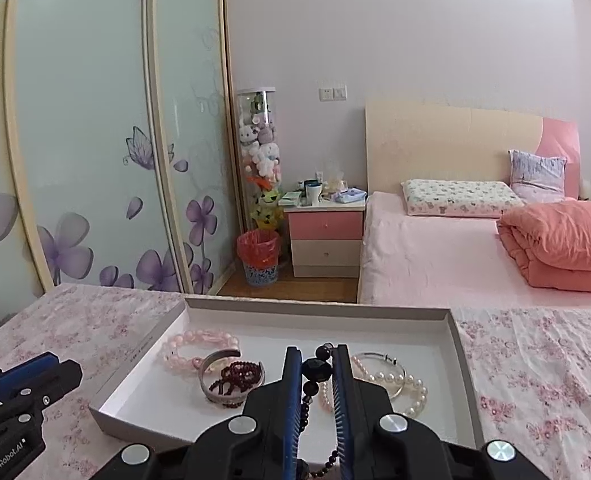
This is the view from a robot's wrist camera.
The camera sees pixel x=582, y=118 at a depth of 167 centimetres.
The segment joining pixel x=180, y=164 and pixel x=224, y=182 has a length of 52 centimetres.
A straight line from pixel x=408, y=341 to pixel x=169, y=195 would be 145 centimetres long.
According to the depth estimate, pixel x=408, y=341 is 35 centimetres from the camera.
